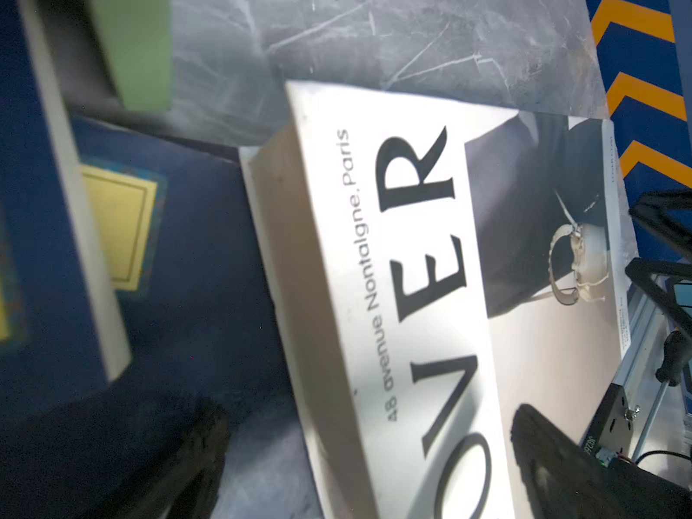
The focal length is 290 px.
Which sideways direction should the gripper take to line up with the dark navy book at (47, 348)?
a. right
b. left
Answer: b. left
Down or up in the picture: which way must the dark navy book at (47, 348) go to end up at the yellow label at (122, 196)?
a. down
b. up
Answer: b. up
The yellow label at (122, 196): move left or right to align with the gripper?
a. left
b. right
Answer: b. right
